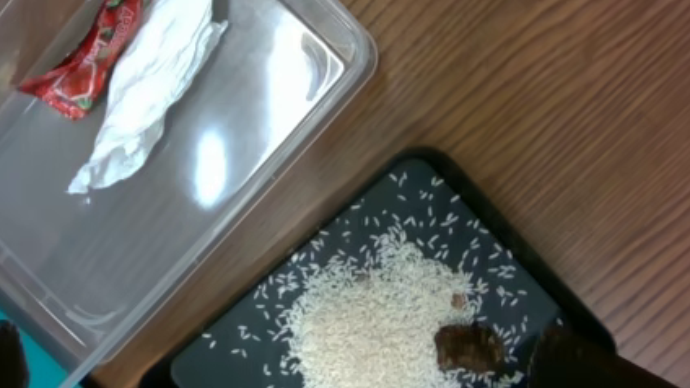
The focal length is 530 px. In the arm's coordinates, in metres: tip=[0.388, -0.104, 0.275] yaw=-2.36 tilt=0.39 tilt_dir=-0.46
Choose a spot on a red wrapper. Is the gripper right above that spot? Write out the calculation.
Red wrapper: at (69, 87)
Where the gripper would land: (329, 182)
Error right in the picture ≈ -0.182 m
Error up in the picture ≈ 0.066 m
Picture right, in the arm's axes = (cos(yaw), sin(yaw)) = (cos(-2.36), sin(-2.36)) = (-0.710, -0.704)
Picture up, in the arm's axes = (-sin(yaw), cos(yaw)) = (0.704, -0.710)
Move = error right × picture right + error up × picture up = -0.182 × (-0.710, -0.704) + 0.066 × (0.704, -0.710) = (0.176, 0.081) m
New position = tip + move = (0.388, -0.104) + (0.176, 0.081) = (0.564, -0.023) m
Distance to move = √(0.176² + 0.081²) = 0.194 m
Lined up (within 0.02 m)? 0.194 ≥ 0.02, so no
